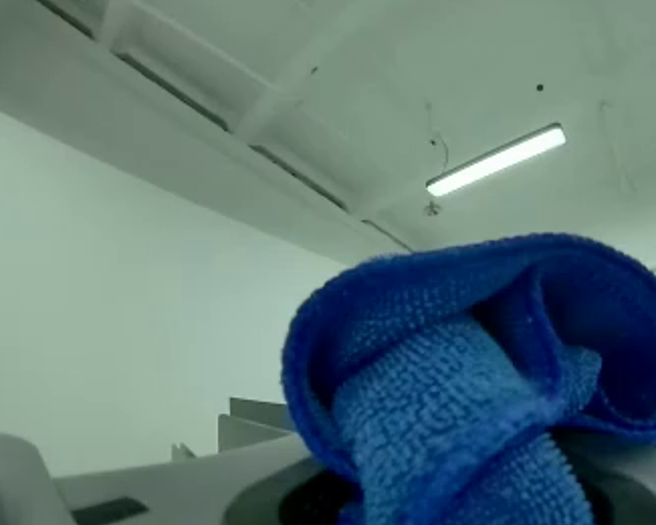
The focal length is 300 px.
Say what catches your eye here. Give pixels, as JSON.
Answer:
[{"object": "cloth", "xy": [471, 421]}]

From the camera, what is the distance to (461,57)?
1.879 meters

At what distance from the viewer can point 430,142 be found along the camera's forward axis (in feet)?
8.763

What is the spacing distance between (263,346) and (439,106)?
242.5cm

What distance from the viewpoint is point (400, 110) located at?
246.8 cm

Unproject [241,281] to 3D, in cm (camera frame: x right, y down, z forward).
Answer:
(-68.6, 14.7, 253.2)

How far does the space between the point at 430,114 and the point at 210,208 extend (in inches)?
78.01

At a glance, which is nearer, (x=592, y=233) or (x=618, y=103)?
(x=618, y=103)

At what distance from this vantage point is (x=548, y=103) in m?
1.909

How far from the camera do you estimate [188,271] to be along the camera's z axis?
2310 millimetres

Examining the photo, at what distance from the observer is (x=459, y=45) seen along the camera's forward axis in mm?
1808

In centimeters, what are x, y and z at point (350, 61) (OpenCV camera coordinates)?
(7.6, -155.0, 218.9)

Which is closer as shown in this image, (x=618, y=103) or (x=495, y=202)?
(x=618, y=103)

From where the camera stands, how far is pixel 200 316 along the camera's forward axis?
7.439 ft

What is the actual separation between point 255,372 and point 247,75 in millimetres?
2396

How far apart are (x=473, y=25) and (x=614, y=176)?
2.124 metres

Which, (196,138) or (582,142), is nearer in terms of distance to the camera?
(582,142)

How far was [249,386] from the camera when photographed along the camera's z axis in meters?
2.292
